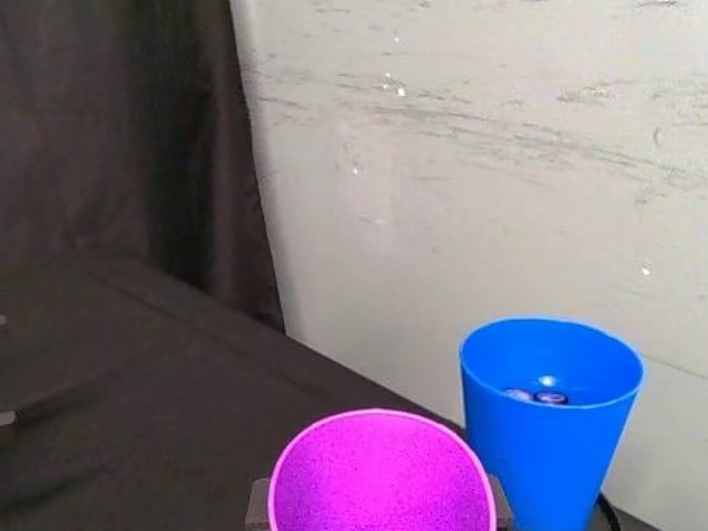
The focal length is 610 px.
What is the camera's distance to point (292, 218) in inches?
39.48

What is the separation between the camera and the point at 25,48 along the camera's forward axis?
29.13 inches

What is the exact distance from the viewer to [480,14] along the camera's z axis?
0.646 meters

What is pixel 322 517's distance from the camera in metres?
0.163

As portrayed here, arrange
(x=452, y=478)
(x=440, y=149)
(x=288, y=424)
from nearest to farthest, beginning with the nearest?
(x=452, y=478) → (x=288, y=424) → (x=440, y=149)

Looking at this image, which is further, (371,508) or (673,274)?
(673,274)

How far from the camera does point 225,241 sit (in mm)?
946

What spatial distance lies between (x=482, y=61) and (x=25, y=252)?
2.029ft

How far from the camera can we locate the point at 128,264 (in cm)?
75.2

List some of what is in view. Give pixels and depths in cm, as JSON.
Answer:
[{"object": "blue cup", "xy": [550, 421], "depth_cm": 19.6}, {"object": "purple cup", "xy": [379, 524], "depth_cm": 16.7}]

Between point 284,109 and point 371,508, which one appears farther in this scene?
point 284,109

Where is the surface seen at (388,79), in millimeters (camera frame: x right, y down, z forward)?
(42, -226, 763)

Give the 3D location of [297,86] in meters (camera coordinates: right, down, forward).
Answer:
(-0.082, -0.257, 0.892)

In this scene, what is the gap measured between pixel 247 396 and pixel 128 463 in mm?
109

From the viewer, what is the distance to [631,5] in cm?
53.9

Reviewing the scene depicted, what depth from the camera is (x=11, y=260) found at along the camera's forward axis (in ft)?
2.579

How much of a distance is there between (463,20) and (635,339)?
37.6 centimetres

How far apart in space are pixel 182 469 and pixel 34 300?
36.3cm
